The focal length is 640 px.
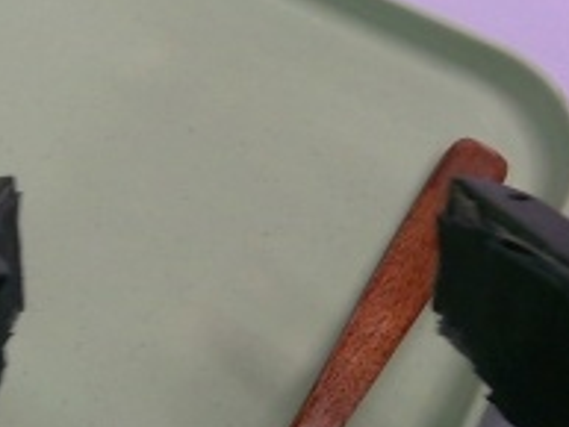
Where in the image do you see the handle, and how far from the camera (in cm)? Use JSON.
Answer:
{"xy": [375, 328], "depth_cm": 15.5}

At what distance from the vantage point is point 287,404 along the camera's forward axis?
5.88 inches

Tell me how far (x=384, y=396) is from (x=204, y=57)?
0.108 m

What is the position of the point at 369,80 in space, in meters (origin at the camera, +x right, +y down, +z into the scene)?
(0.024, -0.039, 0.195)

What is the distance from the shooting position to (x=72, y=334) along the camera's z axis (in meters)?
0.150

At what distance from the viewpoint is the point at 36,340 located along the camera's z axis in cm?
14.8

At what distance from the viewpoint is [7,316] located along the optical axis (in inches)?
3.23

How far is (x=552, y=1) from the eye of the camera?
0.222 metres

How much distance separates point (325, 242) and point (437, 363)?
38mm

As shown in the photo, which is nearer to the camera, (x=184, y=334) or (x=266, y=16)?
(x=184, y=334)

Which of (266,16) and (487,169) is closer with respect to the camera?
(487,169)

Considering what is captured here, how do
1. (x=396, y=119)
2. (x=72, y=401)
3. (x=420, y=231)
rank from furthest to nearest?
(x=396, y=119)
(x=420, y=231)
(x=72, y=401)

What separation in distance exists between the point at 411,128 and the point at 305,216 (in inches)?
1.67

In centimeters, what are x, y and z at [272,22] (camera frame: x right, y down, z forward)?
(-0.4, -6.1, 20.2)

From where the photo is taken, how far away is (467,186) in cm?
10.0

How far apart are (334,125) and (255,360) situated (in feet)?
0.234

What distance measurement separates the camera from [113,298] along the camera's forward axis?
0.155 meters

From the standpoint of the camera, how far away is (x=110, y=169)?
17.1 cm
